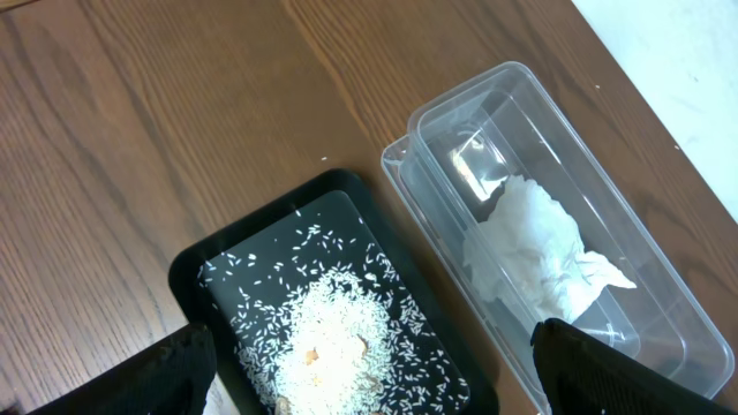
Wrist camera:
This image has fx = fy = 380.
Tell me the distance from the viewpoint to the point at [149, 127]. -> 0.377 m
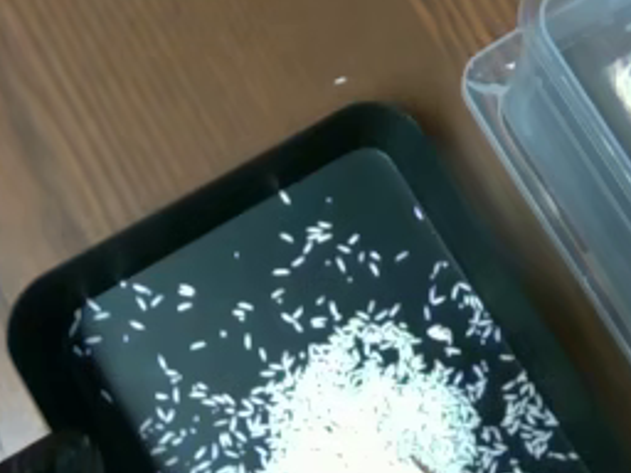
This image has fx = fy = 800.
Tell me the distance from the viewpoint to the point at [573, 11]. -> 0.337 m
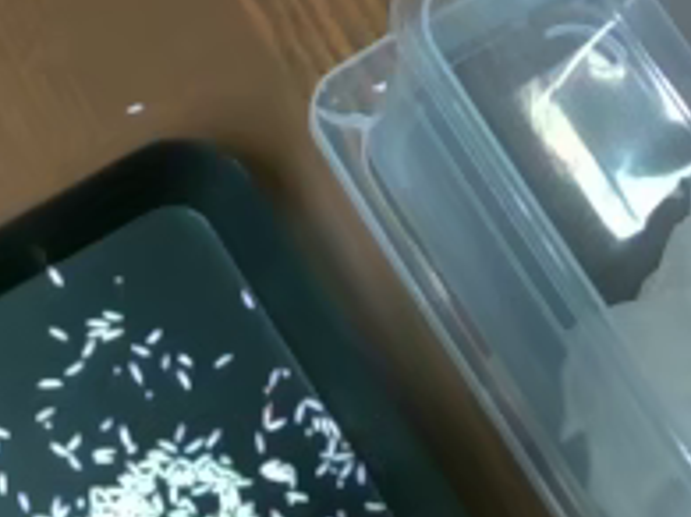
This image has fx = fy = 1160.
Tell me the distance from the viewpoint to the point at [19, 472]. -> 0.349 m
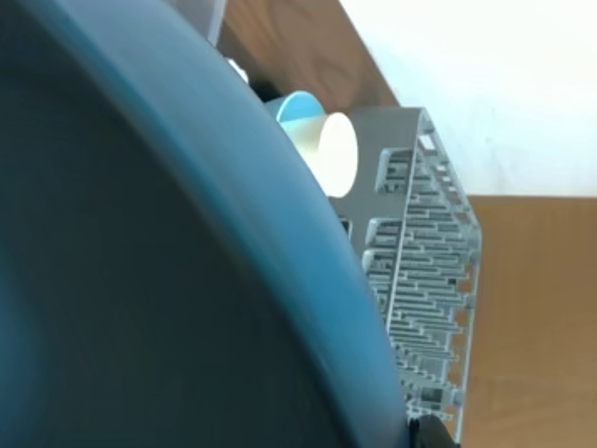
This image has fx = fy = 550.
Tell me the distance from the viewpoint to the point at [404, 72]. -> 0.820 m
